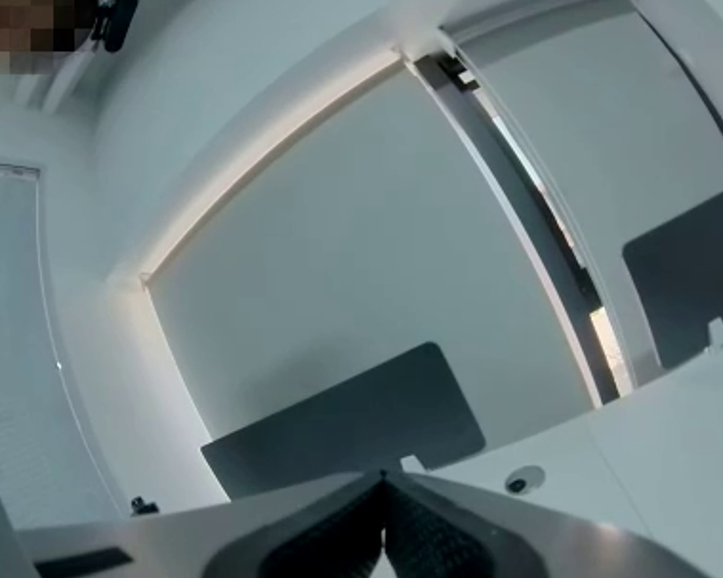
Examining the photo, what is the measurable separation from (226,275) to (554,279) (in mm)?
981

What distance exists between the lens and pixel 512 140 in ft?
2.356

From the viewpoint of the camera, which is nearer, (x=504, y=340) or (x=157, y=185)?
(x=504, y=340)

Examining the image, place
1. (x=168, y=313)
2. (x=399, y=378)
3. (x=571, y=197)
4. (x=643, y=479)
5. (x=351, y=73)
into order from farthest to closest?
(x=168, y=313)
(x=351, y=73)
(x=571, y=197)
(x=399, y=378)
(x=643, y=479)

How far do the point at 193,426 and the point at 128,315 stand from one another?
1.721ft

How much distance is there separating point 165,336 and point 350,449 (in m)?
0.963

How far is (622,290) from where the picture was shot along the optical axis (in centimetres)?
55.8

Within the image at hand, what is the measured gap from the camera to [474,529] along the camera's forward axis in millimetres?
54

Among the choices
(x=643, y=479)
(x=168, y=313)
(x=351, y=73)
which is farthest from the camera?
(x=168, y=313)

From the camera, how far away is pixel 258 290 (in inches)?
34.74

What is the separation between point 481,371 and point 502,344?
83mm

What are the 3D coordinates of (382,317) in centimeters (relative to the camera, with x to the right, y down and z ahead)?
(5.3, 7.3, 73.4)

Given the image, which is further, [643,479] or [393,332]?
[393,332]

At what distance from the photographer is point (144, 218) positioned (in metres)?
0.892

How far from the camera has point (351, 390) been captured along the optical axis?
0.554 meters

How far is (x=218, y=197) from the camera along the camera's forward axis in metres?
0.959

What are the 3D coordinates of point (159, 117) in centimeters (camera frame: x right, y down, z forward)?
(-74.5, -64.7, 90.5)

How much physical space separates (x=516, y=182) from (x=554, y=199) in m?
0.109

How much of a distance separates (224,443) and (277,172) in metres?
0.810

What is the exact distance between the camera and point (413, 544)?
0.236ft

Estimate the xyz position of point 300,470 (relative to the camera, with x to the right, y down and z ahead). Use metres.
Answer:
(-0.159, 0.436, 0.616)

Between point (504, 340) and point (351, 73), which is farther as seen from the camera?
point (351, 73)

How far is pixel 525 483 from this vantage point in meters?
0.330
